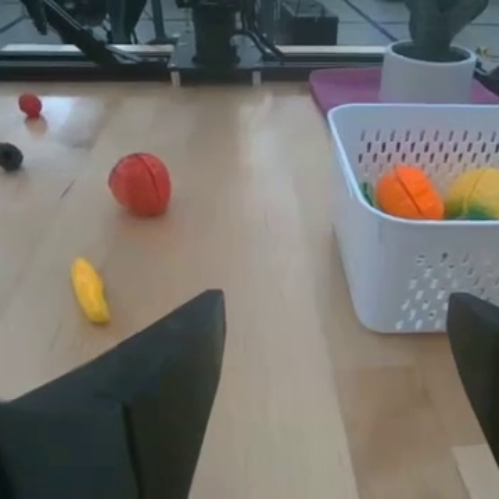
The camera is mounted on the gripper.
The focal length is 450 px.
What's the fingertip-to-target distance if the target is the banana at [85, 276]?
roughly 0.224 metres

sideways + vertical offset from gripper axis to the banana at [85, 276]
left 0.141 metres, down 0.062 metres

